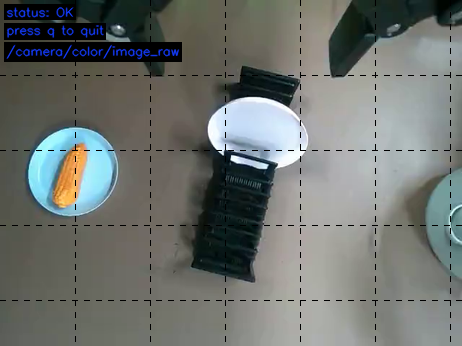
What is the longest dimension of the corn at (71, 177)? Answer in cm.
13.2 cm
